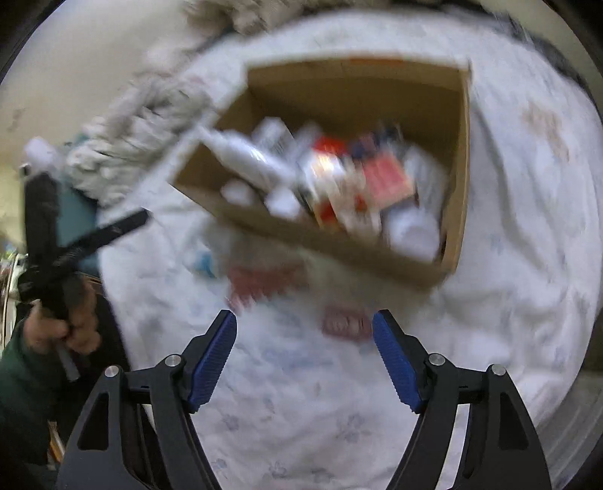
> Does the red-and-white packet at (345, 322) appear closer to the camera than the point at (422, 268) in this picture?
no
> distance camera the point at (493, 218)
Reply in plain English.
Approximately 18.0 centimetres.
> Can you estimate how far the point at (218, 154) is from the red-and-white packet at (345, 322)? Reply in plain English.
Estimated: 21.2 centimetres.
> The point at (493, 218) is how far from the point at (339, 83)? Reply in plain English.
~22.1 centimetres
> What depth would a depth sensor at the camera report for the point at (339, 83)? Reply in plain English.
Looks like 20.7 centimetres.
